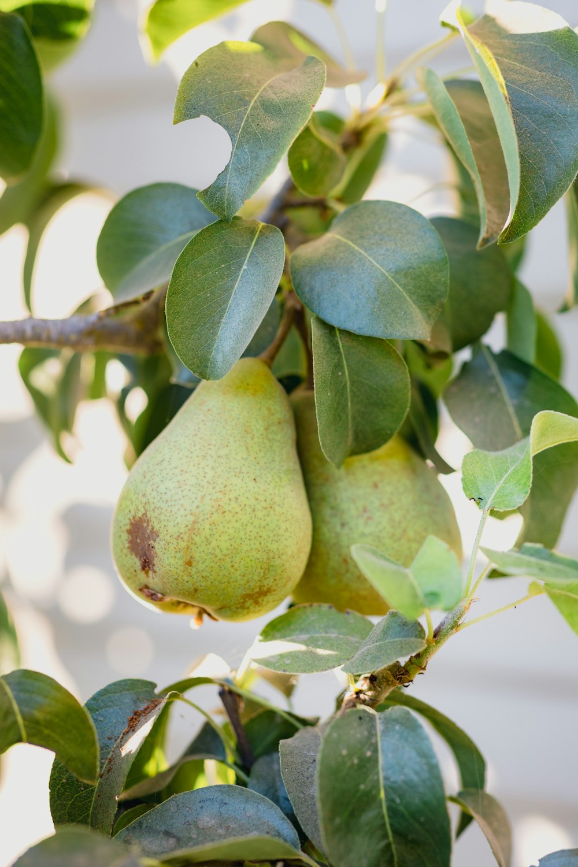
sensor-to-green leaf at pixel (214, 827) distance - 344 mm
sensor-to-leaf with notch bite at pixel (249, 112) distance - 360 mm
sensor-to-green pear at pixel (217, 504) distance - 366 mm
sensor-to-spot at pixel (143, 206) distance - 454 mm
